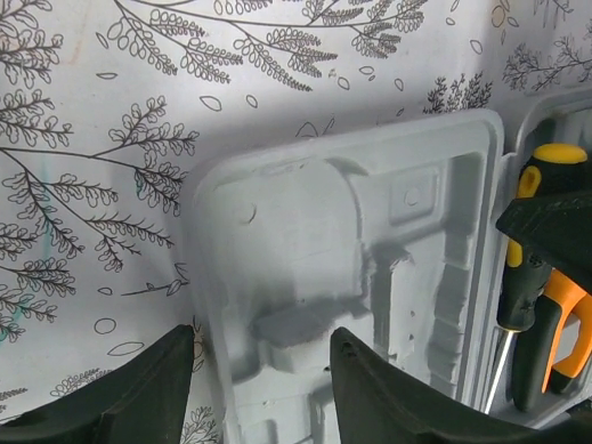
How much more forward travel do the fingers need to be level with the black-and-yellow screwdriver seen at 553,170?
6.9cm
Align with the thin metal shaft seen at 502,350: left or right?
right
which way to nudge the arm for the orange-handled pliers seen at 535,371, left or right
right
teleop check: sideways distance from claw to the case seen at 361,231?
right by 3.8cm
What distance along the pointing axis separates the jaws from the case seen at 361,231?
3.9cm
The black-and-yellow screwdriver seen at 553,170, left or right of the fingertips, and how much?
right by 12.1cm
